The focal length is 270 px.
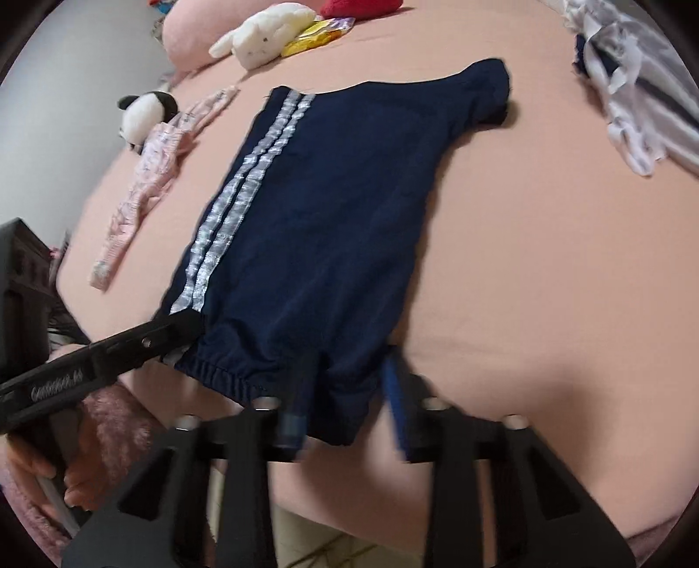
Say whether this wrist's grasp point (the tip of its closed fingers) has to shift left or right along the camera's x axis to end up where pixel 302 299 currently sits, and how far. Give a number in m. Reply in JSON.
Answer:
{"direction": "left", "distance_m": 0.023}

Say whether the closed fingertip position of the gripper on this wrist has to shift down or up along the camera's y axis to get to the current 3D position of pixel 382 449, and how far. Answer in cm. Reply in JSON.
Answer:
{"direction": "down", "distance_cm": 3.6}

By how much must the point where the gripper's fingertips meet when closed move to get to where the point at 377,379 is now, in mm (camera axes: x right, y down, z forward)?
(11, 3, -18)

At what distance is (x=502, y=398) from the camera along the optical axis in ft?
0.310

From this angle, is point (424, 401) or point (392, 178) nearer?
point (424, 401)

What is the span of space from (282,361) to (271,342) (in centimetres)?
1.1

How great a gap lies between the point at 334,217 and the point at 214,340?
9.6 centimetres

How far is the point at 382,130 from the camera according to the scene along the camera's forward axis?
159 mm

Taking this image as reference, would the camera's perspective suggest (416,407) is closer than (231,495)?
No

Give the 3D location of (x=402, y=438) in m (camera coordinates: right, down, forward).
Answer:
(0.015, 0.043, 0.067)

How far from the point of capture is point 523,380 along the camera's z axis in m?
0.094

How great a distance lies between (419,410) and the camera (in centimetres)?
7.2

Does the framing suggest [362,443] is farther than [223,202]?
No

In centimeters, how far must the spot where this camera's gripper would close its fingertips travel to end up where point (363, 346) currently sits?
2.1

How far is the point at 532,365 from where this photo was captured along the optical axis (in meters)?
0.094

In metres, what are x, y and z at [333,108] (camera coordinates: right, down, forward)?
(-0.012, -0.145, 0.185)

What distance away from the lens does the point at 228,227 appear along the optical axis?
16.8 cm

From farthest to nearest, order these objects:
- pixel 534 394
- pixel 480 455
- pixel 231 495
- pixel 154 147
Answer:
pixel 154 147 → pixel 534 394 → pixel 480 455 → pixel 231 495

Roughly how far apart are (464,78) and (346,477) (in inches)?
11.05

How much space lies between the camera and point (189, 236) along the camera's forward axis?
20.5 cm

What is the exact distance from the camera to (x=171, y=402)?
0.150m

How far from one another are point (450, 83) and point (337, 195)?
0.144 m

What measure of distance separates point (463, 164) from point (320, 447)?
178 mm

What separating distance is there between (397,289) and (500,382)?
6.3 centimetres

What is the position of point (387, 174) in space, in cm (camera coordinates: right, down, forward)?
(2.2, -6.5, 14.6)

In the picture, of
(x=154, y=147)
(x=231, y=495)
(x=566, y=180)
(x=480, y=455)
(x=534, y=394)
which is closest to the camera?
(x=231, y=495)

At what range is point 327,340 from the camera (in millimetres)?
118
